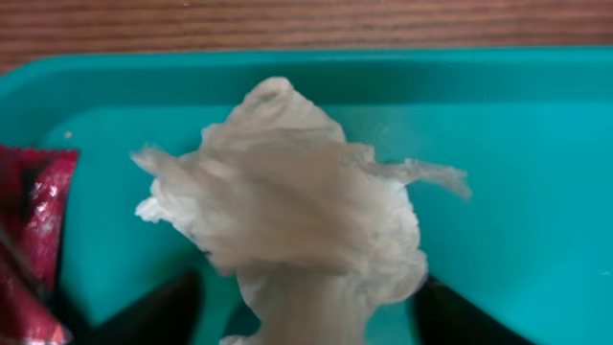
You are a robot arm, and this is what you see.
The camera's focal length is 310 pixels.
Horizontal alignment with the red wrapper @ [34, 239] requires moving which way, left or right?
left

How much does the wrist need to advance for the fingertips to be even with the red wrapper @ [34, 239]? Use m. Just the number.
0.013

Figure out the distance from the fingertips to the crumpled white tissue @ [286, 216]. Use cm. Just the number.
2.3

